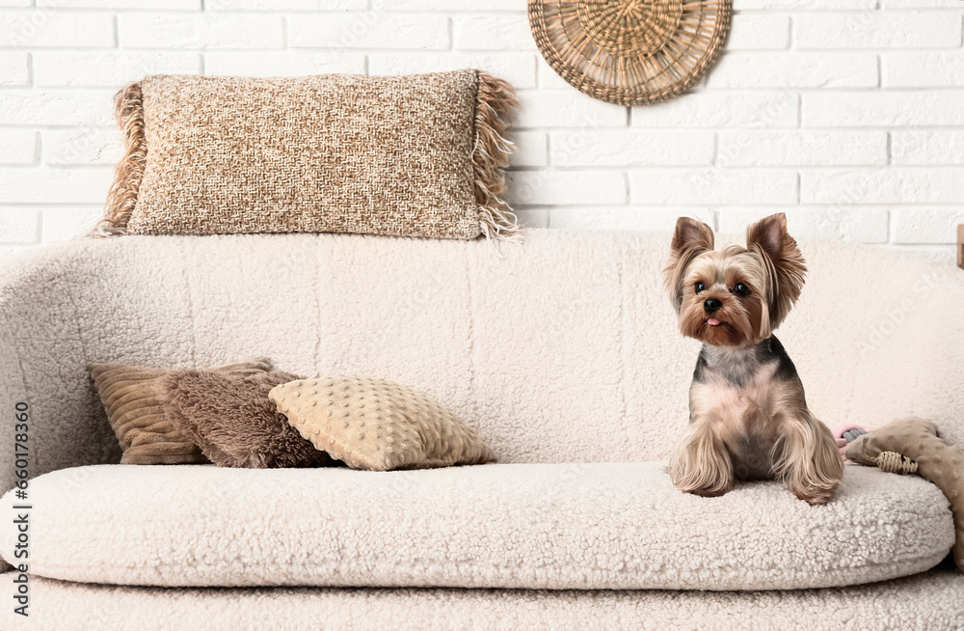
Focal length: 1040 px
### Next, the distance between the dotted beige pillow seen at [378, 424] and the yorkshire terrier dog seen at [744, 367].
approx 0.46 m

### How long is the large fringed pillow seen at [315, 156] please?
Roughly 0.63 m.

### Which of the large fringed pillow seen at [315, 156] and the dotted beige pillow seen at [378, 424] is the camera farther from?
The large fringed pillow lies farther out.

